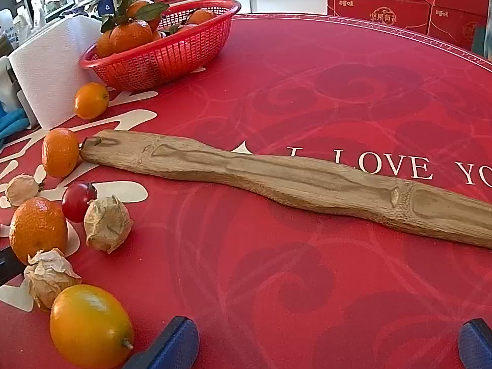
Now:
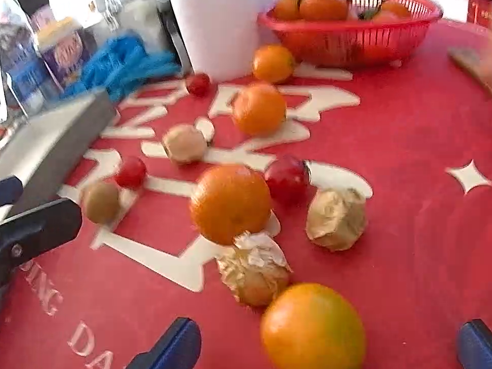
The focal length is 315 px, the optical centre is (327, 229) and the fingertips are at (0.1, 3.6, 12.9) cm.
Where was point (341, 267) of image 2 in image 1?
[116, 264]
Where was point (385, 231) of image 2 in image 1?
[153, 225]
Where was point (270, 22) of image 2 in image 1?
[87, 62]
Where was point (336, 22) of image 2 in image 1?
[139, 46]
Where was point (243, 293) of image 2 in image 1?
[41, 300]
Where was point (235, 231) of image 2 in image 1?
[38, 253]
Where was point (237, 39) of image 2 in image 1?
[66, 84]
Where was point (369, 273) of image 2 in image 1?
[135, 265]
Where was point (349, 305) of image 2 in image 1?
[109, 294]
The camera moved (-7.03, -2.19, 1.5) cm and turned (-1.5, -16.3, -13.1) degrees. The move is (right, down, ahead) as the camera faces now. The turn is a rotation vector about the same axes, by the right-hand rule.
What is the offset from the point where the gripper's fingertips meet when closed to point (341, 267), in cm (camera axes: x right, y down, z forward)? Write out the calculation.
In image 1: (116, 264)
Lens distortion: too large to triangulate
Estimated depth ≈ 13.8 cm
Right of the camera = (x - centre x) × depth / focal length = (341 - 327) × 13.8 / 315 = 0.6 cm
Down from the camera = (y - centre y) × depth / focal length = (267 - 229) × 13.8 / 315 = 1.7 cm
From the fingertips = (right, down, depth) - fingertips = (0.6, 1.7, 13.8) - (0.1, 3.6, 12.9) = (0.5, -1.9, 0.9) cm
If I closed now, would that point be between the fingertips? maybe
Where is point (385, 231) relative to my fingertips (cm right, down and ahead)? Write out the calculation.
In image 1: (153, 225)
Lens distortion: too large to triangulate
Estimated depth ≈ 14.7 cm
Right of the camera = (x - centre x) × depth / focal length = (385 - 327) × 14.7 / 315 = 2.7 cm
Down from the camera = (y - centre y) × depth / focal length = (231 - 229) × 14.7 / 315 = 0.1 cm
From the fingertips = (right, down, depth) - fingertips = (2.7, 0.1, 14.7) - (0.1, 3.6, 12.9) = (2.6, -3.5, 1.8) cm
If I closed now, would that point be between the fingertips? no
